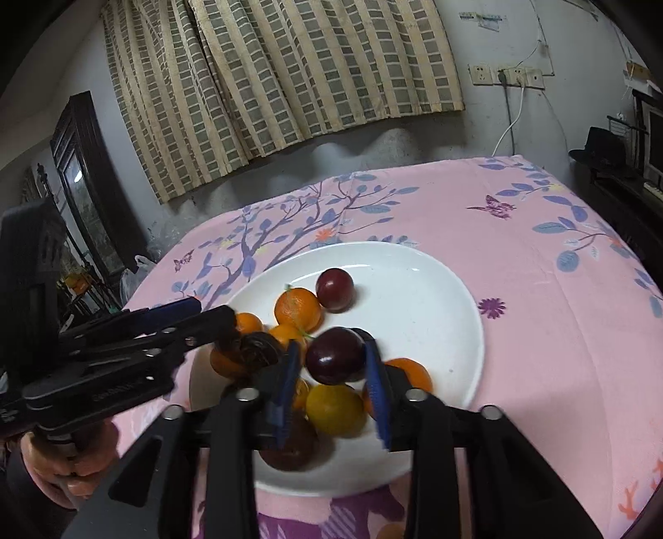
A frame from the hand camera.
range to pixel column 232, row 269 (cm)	39.8
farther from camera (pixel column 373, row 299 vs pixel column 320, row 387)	pixel column 373, row 299
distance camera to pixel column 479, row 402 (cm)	14.2
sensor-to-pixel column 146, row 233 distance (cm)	132.9
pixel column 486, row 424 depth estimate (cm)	6.1
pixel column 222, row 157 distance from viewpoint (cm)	81.1
